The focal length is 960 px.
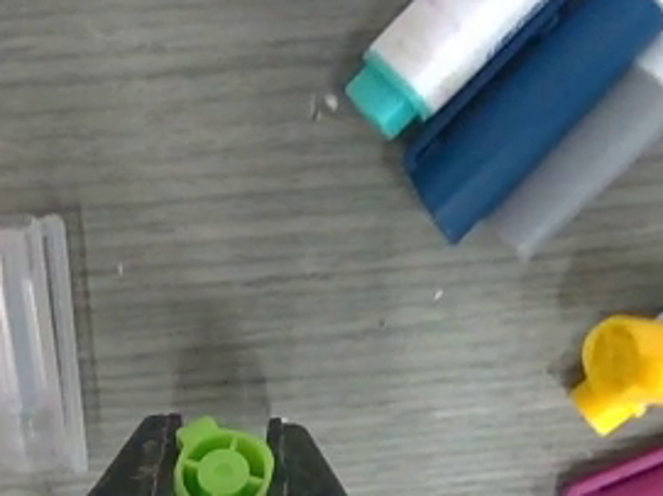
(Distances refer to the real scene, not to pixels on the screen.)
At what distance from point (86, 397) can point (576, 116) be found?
0.09 m

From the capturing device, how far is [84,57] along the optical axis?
0.14 m

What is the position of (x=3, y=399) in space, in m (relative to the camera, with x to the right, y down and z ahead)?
(-0.052, 0.024, 0.146)

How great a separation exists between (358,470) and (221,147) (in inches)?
2.38

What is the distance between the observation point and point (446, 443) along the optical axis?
164 mm

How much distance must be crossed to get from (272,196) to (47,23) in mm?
41

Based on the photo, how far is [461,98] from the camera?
0.14m

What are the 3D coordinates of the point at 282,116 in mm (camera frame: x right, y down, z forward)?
(-7, -19, 143)

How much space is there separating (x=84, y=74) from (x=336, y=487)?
0.07 metres

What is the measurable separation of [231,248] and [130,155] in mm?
21

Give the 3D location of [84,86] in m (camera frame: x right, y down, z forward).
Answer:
(-0.036, -0.023, 0.138)

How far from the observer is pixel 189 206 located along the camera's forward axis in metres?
0.14

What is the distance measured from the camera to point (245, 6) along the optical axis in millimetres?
137

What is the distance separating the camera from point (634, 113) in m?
0.14

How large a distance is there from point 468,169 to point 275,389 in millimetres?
48

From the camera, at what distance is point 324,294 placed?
0.500 feet

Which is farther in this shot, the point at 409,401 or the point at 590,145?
the point at 409,401

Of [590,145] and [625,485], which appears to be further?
[625,485]

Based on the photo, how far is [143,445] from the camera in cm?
12.5

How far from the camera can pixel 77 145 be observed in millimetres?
140
